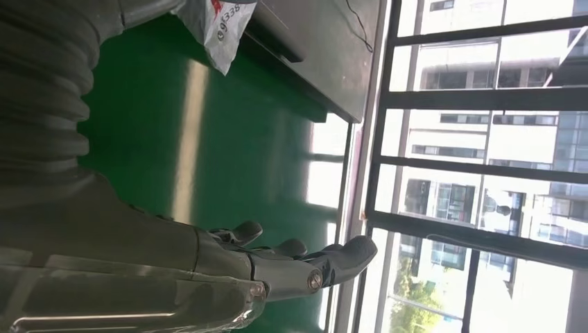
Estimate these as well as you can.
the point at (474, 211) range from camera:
254.7 cm
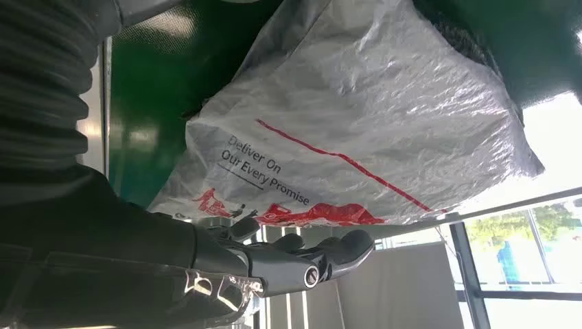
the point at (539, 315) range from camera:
222.2 cm
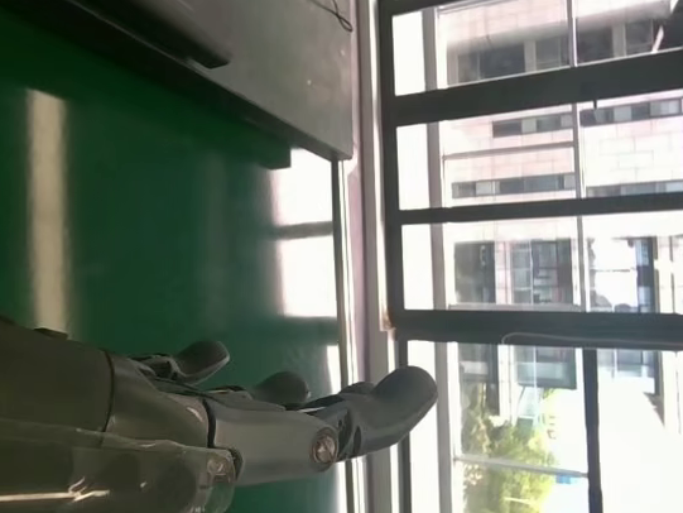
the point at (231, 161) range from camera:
58.1 cm
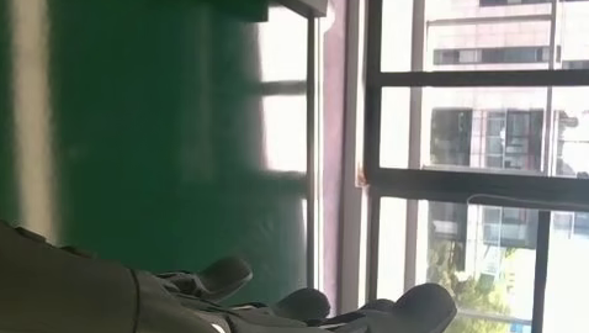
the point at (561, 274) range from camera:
274.0 cm
